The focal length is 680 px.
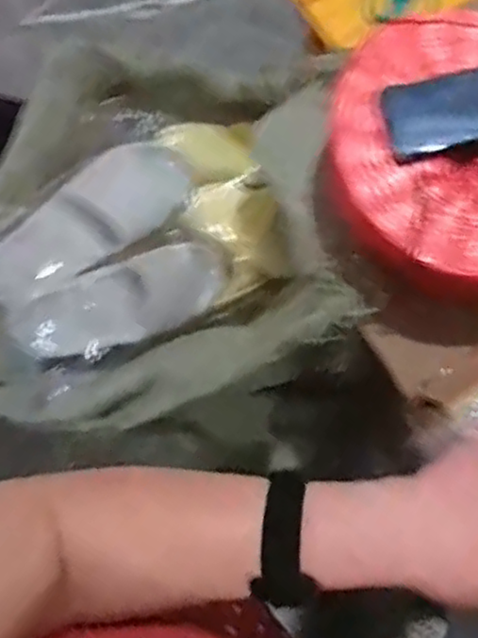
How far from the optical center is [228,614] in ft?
1.77

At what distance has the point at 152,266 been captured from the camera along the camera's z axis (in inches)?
34.16

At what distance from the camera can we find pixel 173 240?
0.89m

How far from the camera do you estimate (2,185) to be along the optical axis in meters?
0.84

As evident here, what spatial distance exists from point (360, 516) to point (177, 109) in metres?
0.65

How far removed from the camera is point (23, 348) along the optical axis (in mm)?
811

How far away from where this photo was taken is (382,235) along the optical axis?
26.14 inches

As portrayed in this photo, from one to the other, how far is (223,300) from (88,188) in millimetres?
232

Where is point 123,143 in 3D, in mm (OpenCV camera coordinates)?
(-145, -226, 866)

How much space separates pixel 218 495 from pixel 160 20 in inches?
58.80

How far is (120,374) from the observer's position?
0.88 m

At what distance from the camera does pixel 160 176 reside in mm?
868

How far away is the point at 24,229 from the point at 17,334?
0.421ft

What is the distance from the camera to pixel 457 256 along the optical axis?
63.8 cm

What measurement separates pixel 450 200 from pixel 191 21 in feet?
4.00

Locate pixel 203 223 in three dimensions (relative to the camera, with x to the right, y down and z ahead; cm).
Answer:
(-4.4, -12.9, 88.9)

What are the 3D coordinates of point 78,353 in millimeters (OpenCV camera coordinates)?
(-182, 32, 844)

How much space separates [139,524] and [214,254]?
0.55 meters
